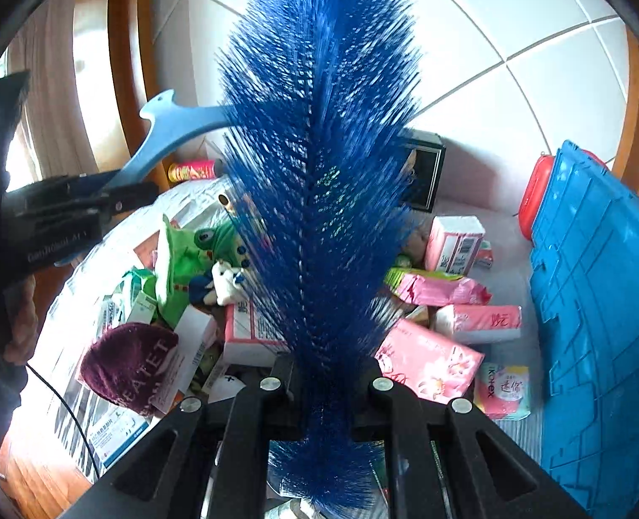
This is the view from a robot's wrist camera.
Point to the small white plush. (225, 278)
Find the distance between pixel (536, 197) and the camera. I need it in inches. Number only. 17.3
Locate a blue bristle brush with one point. (320, 173)
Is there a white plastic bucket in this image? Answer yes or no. No
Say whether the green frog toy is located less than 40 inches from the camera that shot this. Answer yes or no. Yes
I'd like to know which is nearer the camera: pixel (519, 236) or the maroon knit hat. maroon knit hat
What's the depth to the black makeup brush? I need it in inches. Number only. Not in frame
